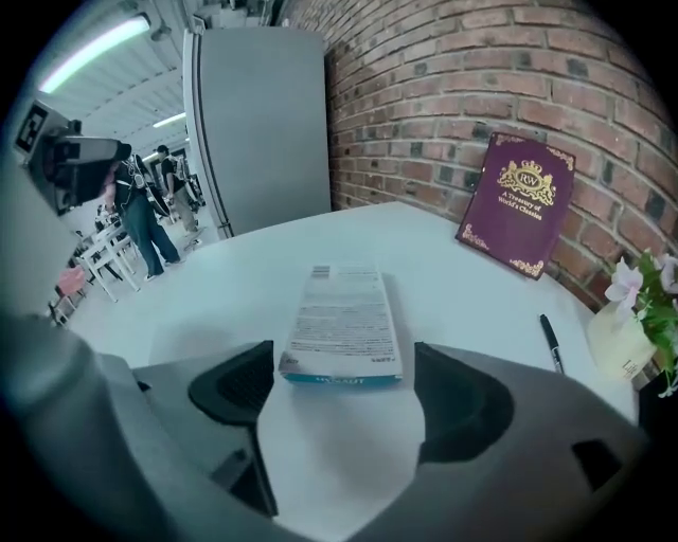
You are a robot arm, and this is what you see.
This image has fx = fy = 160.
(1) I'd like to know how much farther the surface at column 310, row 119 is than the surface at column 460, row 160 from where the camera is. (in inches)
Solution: Approx. 9.3 inches
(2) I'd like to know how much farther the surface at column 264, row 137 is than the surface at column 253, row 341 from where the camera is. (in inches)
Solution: Approx. 13.3 inches
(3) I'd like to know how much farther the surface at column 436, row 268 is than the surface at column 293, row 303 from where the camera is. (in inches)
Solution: Approx. 1.5 inches
